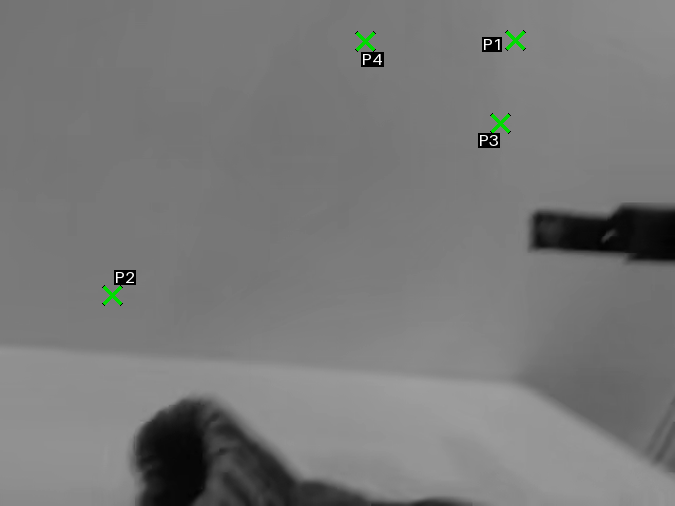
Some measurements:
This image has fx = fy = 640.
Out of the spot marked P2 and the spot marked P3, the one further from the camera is the spot marked P3.
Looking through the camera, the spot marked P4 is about 43 cm away.
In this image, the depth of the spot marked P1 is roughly 51 cm.
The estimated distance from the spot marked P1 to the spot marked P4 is 15 cm.
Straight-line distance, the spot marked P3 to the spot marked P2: 34 cm.
